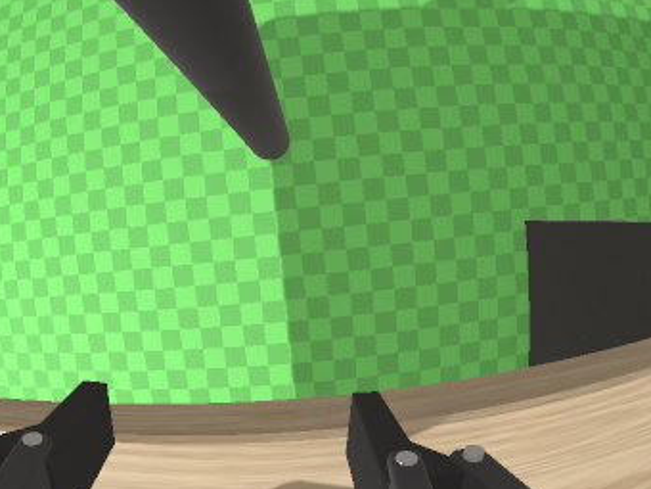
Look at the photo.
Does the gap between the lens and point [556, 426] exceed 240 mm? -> no
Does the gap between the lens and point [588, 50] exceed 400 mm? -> yes
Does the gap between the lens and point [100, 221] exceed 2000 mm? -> no
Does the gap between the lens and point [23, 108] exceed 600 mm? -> yes
